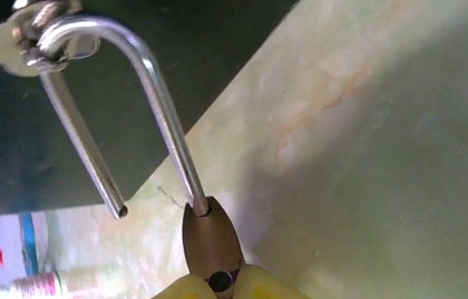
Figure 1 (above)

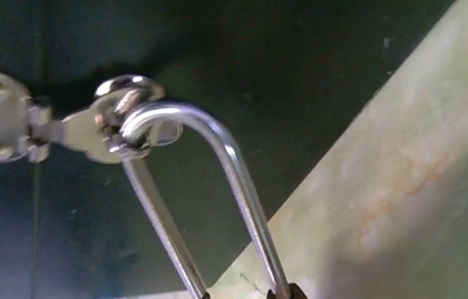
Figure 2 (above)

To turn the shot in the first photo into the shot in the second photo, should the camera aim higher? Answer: yes
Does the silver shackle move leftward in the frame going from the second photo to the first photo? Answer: yes
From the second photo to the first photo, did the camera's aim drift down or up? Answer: down
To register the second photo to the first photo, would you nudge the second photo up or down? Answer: up
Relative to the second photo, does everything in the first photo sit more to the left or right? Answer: left
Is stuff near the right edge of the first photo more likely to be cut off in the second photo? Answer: yes
